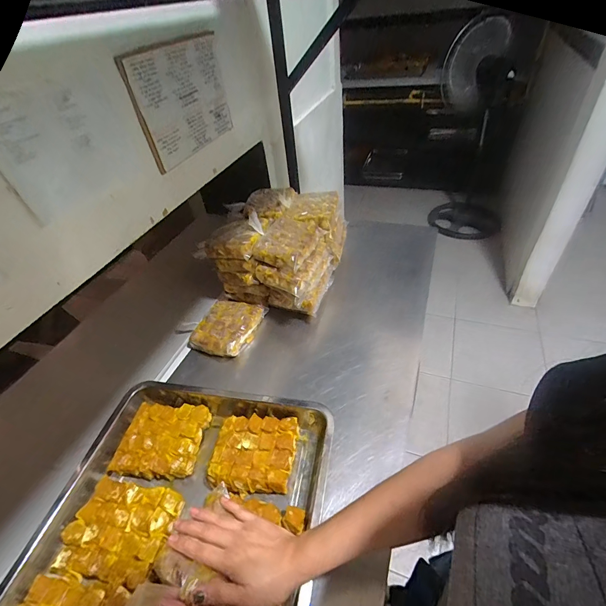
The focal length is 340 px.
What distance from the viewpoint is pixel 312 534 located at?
1.265 feet

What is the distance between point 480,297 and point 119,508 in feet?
5.758

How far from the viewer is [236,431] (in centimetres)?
55.5

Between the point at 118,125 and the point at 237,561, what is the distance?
0.641 m

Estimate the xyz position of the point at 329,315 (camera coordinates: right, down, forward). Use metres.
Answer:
(0.063, 0.028, 0.784)

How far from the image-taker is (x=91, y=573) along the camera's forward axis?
43.5cm

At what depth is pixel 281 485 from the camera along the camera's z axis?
19.54 inches

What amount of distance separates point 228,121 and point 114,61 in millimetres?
307

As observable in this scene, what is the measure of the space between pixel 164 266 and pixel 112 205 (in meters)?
0.235

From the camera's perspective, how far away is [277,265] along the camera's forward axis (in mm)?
709

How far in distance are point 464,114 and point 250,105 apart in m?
1.873

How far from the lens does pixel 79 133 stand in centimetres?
49.2

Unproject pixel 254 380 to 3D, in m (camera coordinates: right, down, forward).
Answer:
(-0.103, 0.164, 0.712)

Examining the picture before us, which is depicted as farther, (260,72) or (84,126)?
(260,72)

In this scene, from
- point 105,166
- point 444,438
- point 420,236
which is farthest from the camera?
point 444,438

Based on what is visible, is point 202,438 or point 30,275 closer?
point 30,275

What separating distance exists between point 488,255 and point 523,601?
184.8 cm

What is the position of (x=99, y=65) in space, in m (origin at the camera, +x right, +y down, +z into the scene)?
(-0.300, -0.350, 0.494)

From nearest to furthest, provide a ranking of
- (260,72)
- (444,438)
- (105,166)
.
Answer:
(105,166)
(260,72)
(444,438)

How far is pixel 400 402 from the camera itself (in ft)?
1.984

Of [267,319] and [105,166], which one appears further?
[267,319]

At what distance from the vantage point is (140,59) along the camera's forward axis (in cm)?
56.0

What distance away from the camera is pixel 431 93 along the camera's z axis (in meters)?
2.137
